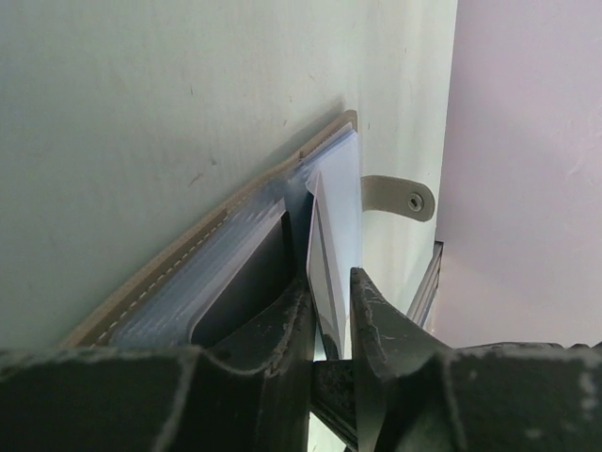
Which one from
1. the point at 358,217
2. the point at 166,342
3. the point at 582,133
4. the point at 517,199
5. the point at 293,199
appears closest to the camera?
the point at 166,342

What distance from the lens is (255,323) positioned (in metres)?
0.09

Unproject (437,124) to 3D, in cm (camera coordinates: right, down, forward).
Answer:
(15.2, -11.2, 43.5)

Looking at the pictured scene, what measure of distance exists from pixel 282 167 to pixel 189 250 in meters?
0.05

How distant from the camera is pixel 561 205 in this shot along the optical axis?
52.7 centimetres

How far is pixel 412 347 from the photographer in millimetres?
75

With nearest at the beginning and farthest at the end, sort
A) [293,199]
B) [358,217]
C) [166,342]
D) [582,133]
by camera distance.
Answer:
1. [166,342]
2. [293,199]
3. [358,217]
4. [582,133]

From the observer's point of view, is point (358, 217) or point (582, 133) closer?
point (358, 217)

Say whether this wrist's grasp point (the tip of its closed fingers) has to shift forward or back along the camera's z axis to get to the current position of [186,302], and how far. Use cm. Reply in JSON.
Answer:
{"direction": "back", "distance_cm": 5.9}

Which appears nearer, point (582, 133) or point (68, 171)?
point (68, 171)

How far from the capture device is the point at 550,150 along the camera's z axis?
20.04 inches

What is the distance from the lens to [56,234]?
0.08m

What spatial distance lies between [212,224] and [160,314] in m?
0.03

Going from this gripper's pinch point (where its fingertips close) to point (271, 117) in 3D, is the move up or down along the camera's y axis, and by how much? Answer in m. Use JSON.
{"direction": "up", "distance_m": 0.054}

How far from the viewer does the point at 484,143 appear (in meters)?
0.55

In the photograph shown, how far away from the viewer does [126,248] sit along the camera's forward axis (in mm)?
91

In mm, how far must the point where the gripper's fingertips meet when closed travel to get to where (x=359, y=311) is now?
50

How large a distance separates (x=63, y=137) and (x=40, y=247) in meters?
0.02

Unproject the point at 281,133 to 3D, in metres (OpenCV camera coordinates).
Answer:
(-0.006, -0.032, 0.142)

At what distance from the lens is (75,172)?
0.08 m

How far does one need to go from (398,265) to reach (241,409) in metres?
0.33

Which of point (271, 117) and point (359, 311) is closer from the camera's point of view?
point (359, 311)

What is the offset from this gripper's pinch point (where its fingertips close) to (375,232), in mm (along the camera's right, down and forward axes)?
(40, -14, 126)

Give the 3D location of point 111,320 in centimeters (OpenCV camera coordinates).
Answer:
(-3.8, 1.9, 8.4)

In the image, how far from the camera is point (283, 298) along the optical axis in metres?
0.11

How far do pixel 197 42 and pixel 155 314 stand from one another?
64mm

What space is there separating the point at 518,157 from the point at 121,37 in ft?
1.85
